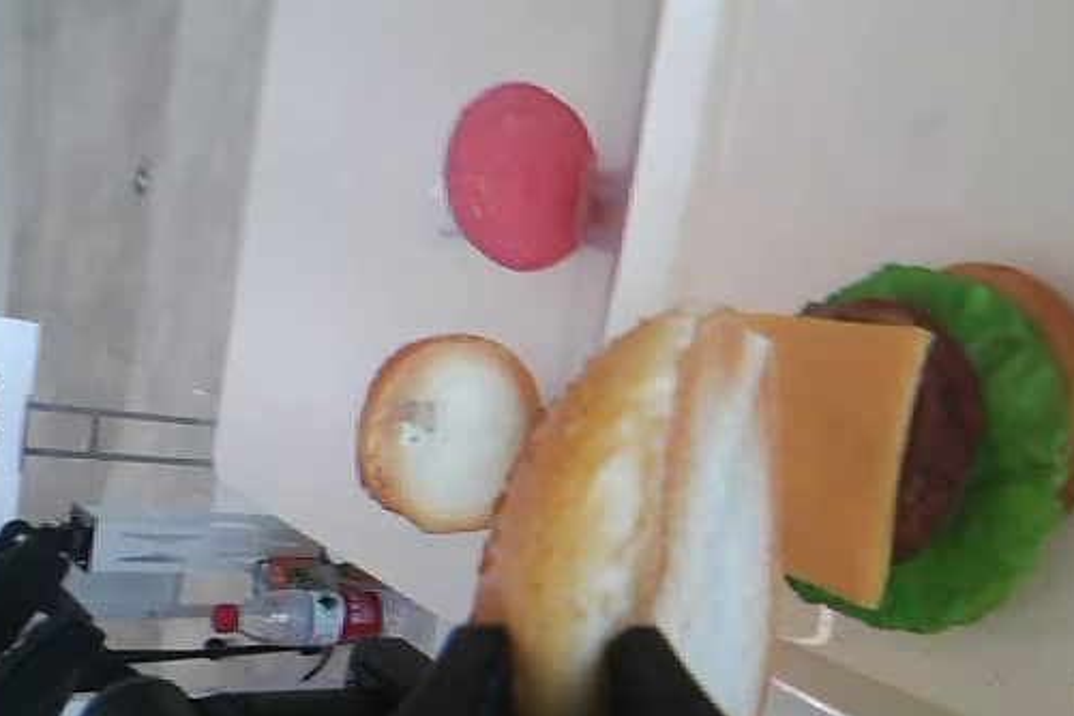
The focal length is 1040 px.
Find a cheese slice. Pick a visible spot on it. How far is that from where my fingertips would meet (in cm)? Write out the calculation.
Where the fingertips would meet: at (555, 695), depth: about 12.2 cm
Cheese slice: at (849, 376), depth: about 32.4 cm
Forward = object depth - fingertip depth = 32.4 - 12.2 = 20.2 cm
Right of the fingertips: about 9.0 cm
Down from the fingertips: about -5.8 cm
Distance = sqrt(forward^2 + right^2 + down^2) = sqrt(20.2^2 + 9.0^2 + (-5.8)^2) = 22.9 cm
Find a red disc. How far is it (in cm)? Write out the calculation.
Location: (521, 155)
Opposite edges: (501, 264), (533, 87)
Size in the image = sqrt((533 - 501)^2 + (264 - 87)^2) = 180 px
True size: about 7.8 cm
Distance from the camera = focal length * true size / size in the image = 1040 * 7.8 / 180 = 45.1 cm
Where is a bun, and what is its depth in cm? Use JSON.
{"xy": [642, 509], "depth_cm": 11.8}
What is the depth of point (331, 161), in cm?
71.1
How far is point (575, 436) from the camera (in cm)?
12.3
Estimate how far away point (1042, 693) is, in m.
0.33
